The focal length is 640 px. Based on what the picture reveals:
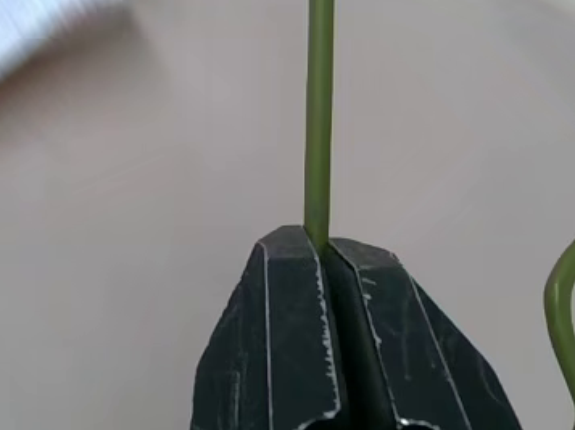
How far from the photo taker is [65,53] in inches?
6.91

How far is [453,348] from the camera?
0.067m

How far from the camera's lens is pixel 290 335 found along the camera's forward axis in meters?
0.066

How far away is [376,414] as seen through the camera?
0.062 meters

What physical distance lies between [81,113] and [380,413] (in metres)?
0.134

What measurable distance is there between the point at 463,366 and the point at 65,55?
0.485ft

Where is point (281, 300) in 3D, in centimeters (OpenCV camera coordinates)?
(-0.1, 0.9, 7.1)

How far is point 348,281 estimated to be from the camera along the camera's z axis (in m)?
0.075

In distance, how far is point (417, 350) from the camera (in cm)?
6.6

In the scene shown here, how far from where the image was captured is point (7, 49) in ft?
0.547

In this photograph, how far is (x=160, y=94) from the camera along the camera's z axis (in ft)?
0.582

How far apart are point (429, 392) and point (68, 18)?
15.1 cm

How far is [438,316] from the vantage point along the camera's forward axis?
0.071 m

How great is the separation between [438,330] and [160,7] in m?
0.150

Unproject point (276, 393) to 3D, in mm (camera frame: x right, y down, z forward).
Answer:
(-1, 17, 60)

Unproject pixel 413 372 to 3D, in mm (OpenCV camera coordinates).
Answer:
(12, 16, 64)

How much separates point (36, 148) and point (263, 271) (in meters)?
0.109
